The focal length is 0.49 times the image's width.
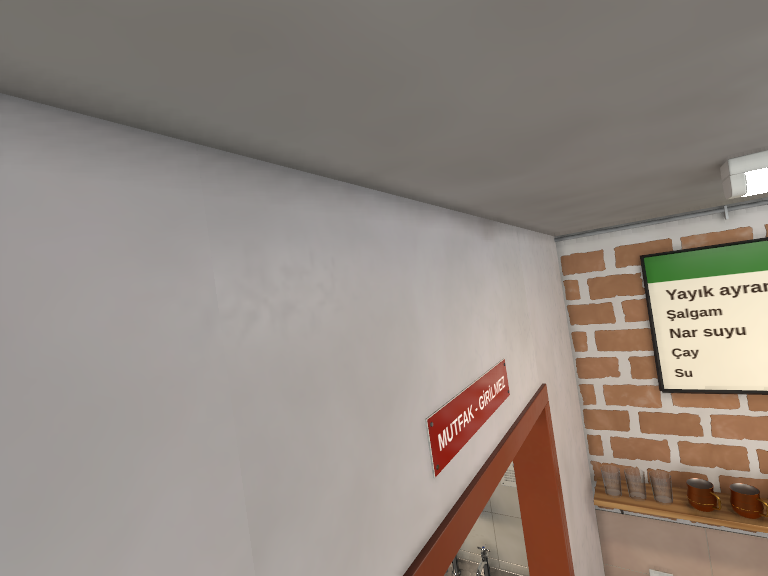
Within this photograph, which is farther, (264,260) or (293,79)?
(264,260)

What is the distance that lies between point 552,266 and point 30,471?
5.613 feet

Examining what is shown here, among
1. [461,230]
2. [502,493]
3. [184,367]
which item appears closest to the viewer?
[184,367]

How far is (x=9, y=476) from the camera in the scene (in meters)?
0.207

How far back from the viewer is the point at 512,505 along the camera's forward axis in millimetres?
1976

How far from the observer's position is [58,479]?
0.224m

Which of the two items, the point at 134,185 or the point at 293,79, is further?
the point at 134,185

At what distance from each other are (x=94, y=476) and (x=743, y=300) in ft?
6.356

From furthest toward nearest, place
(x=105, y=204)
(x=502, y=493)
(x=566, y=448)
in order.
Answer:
(x=502, y=493)
(x=566, y=448)
(x=105, y=204)

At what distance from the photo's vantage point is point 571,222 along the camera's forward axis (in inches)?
51.63

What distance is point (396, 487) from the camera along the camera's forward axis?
1.644ft

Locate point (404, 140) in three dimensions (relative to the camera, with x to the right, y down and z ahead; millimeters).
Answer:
(20, -146, 382)

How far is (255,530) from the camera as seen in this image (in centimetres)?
32.5

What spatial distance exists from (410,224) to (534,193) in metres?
0.278

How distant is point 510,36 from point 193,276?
0.282 metres

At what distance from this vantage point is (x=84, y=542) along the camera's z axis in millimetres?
230

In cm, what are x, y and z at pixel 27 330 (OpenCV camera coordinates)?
(-20.5, 2.4, 22.1)

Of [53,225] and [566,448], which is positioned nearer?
[53,225]

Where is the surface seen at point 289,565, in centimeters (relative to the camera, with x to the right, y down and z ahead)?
(-8.6, 25.1, 34.9)

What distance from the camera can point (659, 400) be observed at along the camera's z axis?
1.610m

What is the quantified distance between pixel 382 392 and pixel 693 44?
0.446 meters

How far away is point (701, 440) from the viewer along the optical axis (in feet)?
5.068

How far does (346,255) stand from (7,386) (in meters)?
0.323
